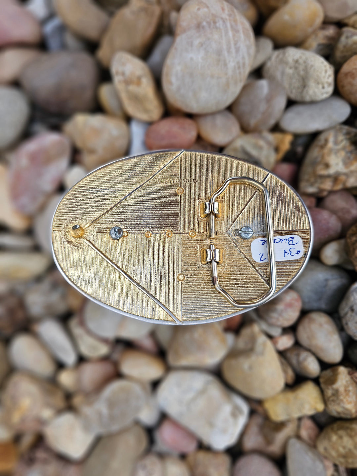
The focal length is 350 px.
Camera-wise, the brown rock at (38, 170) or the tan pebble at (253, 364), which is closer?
the tan pebble
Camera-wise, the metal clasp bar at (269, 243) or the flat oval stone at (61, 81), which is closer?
the metal clasp bar
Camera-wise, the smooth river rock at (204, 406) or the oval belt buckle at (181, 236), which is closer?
the oval belt buckle
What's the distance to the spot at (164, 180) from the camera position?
11.9 cm
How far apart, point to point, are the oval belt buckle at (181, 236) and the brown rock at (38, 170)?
7.6 cm
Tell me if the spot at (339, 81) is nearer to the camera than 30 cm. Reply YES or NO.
YES
